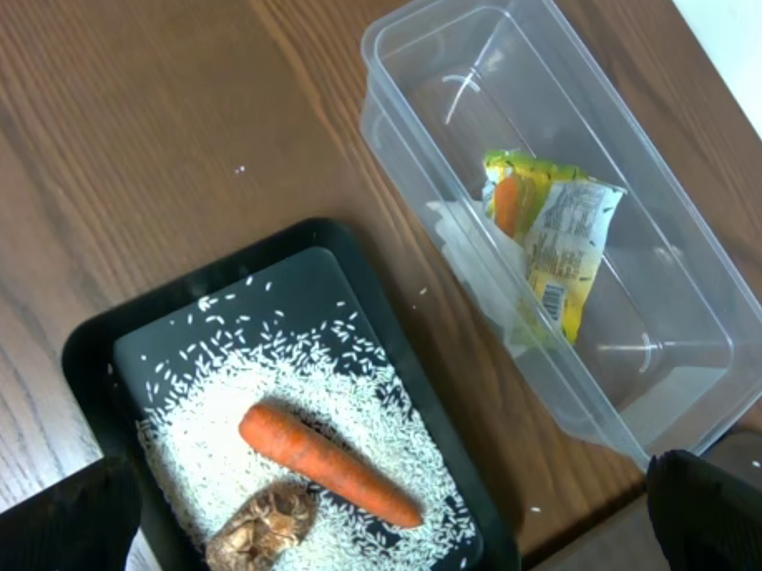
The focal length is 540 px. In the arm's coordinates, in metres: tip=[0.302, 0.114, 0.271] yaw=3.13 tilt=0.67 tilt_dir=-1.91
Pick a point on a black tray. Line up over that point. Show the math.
Black tray: pixel (117, 334)
Spot straight below the gripper: (291, 409)
Gap right in the picture ≈ -0.112 m
Gap up in the picture ≈ 0.047 m
Picture right, in the arm's axes = (cos(yaw), sin(yaw)) = (cos(3.13), sin(3.13)) = (-1.000, 0.012)
Picture up, in the arm's axes = (-sin(yaw), cos(yaw)) = (-0.012, -1.000)
Move = gap right × picture right + gap up × picture up = -0.112 × (-1.000, 0.012) + 0.047 × (-0.012, -1.000) = (0.111, -0.048) m
Target = tip + move = (0.302, 0.114) + (0.111, -0.048) = (0.413, 0.066) m
Length of the move = √(0.111² + (-0.048)²) = 0.121 m
Lined up before moving (within 0.02 m)? 0.121 ≥ 0.02, so no
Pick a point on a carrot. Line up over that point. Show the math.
Carrot: pixel (276, 432)
Spot straight below the gripper: (291, 409)
Gap right in the picture ≈ -0.010 m
Gap up in the picture ≈ -0.013 m
Picture right, in the arm's axes = (cos(yaw), sin(yaw)) = (cos(3.13), sin(3.13)) = (-1.000, 0.012)
Picture up, in the arm's axes = (-sin(yaw), cos(yaw)) = (-0.012, -1.000)
Move = gap right × picture right + gap up × picture up = -0.010 × (-1.000, 0.012) + (-0.013) × (-0.012, -1.000) = (0.010, 0.013) m
Target = tip + move = (0.302, 0.114) + (0.010, 0.013) = (0.312, 0.127) m
Length of the move = √(0.010² + 0.013²) = 0.016 m
Lined up before moving (within 0.02 m)? 0.016 < 0.02, so yes
